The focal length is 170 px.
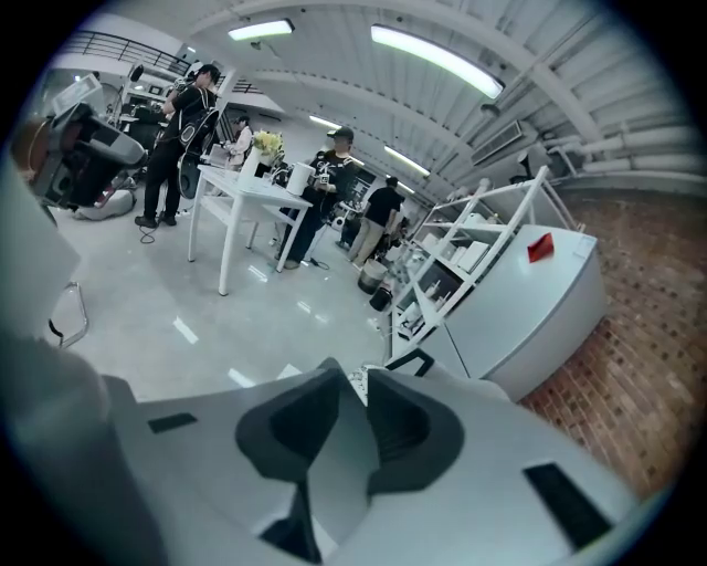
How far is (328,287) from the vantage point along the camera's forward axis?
201.9 cm

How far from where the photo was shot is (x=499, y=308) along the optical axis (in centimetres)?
70.2

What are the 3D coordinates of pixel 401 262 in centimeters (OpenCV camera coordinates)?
(84.9, -40.3, 293.4)

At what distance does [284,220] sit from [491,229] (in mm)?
1684

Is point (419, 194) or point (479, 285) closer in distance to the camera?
point (479, 285)

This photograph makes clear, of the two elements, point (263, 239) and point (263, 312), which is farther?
point (263, 239)

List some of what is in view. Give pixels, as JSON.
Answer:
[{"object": "brick wall", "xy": [651, 365]}, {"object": "spotty chair cushion", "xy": [356, 384]}]

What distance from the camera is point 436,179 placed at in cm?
411.0

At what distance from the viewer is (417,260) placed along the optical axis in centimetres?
241.3

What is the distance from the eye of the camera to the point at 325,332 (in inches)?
55.32

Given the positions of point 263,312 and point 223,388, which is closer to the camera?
point 223,388

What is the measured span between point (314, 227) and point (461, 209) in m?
2.214

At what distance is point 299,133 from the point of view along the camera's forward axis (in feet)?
12.964

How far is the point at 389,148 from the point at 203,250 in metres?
4.208

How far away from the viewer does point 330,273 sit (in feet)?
7.784

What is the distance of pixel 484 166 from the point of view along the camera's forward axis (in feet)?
6.150

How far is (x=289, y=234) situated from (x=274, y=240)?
29.42 inches

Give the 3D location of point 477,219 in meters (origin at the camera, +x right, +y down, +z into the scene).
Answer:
(1.231, -0.654, 1.386)
